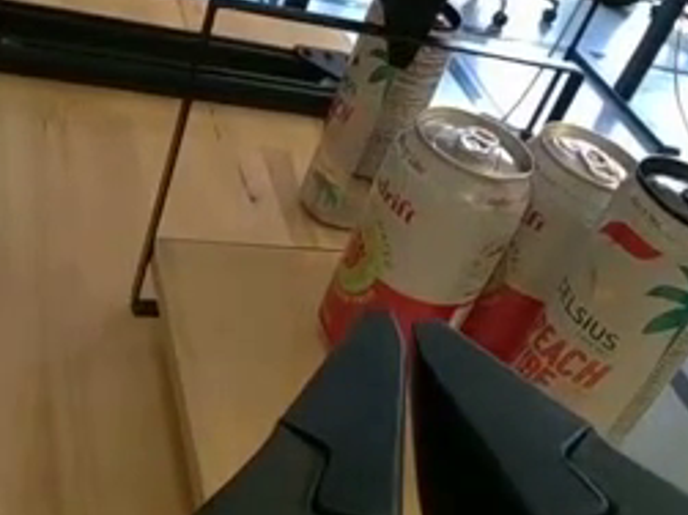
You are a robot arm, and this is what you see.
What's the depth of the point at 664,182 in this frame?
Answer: about 33.2 cm
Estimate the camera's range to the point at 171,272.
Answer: about 44.1 cm
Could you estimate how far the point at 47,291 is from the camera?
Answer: about 46.5 cm
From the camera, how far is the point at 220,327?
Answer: about 42.3 cm
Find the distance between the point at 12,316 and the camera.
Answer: about 44.3 cm
